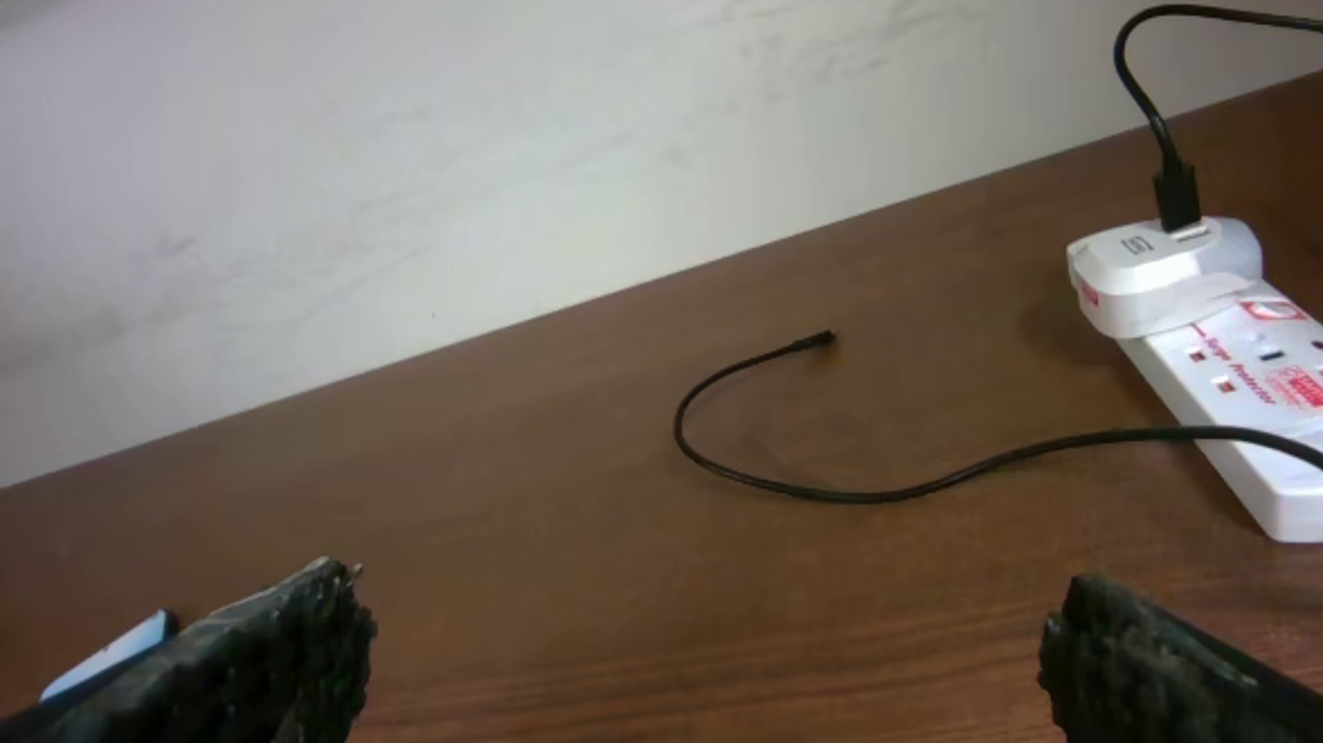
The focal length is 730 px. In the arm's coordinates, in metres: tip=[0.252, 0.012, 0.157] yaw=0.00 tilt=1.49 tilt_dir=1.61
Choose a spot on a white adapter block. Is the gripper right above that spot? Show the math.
White adapter block: at (1252, 370)
Where the gripper would land: below the image
Gap right in the image ≈ 0.171 m
Gap up in the image ≈ 0.178 m
Image right, in the arm's axes = (cos(yaw), sin(yaw)) = (cos(0.00), sin(0.00)) = (1.000, 0.000)
Image up, in the arm's axes = (-sin(yaw), cos(yaw)) = (0.000, 1.000)
Move = gap right × image right + gap up × image up = 0.171 × (1.000, 0.000) + 0.178 × (0.000, 1.000) = (0.171, 0.178) m
New position = tip + move = (0.252, 0.012) + (0.171, 0.178) = (0.423, 0.190) m
Distance to move = √(0.171² + 0.178²) = 0.247 m
Lined up (within 0.02 m)? 0.247 ≥ 0.02, so no
